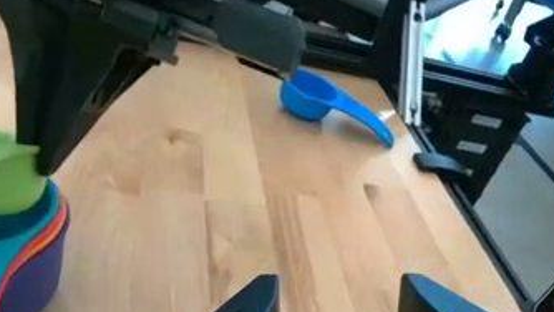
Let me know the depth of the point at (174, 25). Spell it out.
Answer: Twenty-two centimetres.
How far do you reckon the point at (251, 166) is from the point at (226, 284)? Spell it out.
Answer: Fourteen centimetres.
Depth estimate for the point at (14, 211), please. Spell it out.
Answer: Twenty-four centimetres.
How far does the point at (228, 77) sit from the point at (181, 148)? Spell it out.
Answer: Seventeen centimetres.
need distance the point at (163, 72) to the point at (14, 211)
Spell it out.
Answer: Thirty-four centimetres.
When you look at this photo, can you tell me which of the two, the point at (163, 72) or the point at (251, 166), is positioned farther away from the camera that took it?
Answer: The point at (163, 72).
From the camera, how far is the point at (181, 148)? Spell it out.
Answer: Forty-five centimetres.
